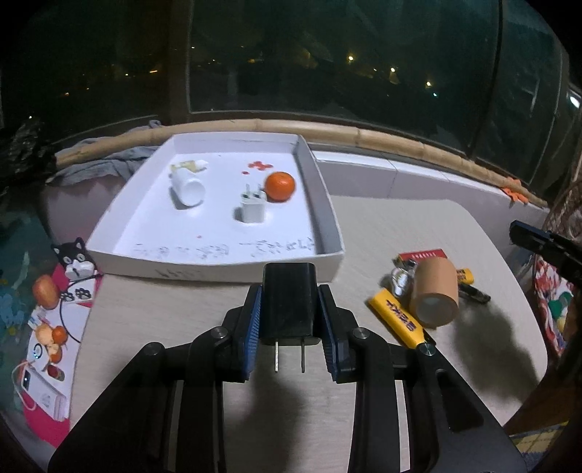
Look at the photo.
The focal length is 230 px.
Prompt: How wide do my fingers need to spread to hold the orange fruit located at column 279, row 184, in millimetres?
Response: 39 mm

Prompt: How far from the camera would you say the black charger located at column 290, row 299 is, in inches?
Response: 4.2 in

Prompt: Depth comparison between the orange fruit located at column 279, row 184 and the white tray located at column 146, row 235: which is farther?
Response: the orange fruit

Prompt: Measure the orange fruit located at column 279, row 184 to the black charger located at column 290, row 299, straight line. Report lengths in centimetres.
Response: 19.8 cm

